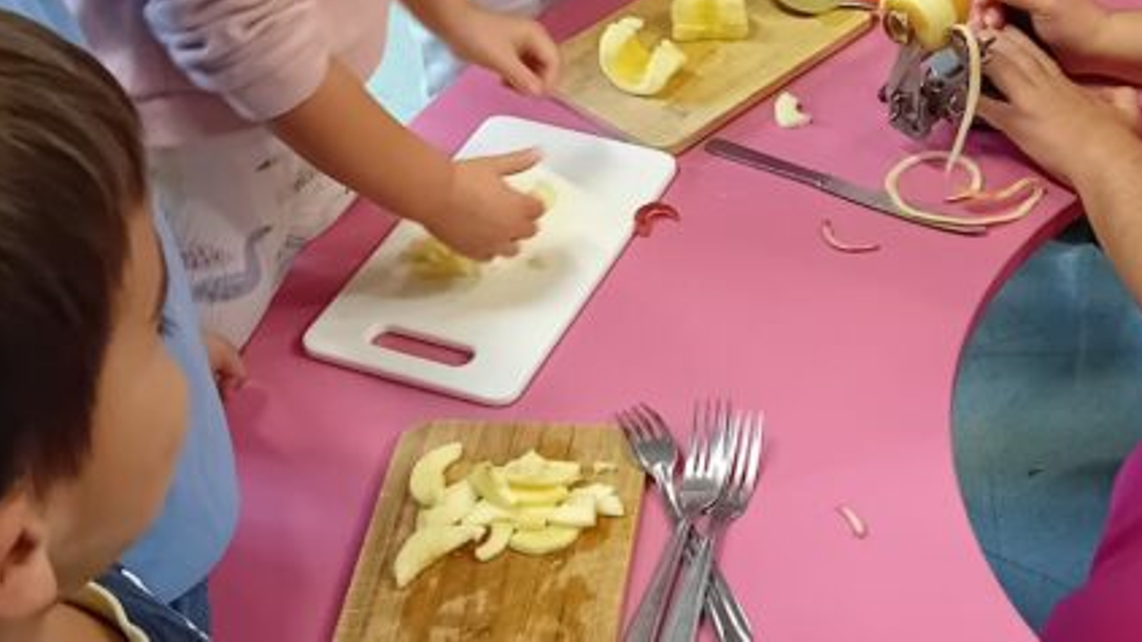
How long would the paring knife be if I held it up to a ruler?
A) 0.7 meters
B) 0.4 meters
C) 1.3 meters
D) 0.2 meters
=> D) 0.2 meters
length the white cutting board @ (503, 287) please
Give it in m. No need to be exact.
=> 0.3 meters
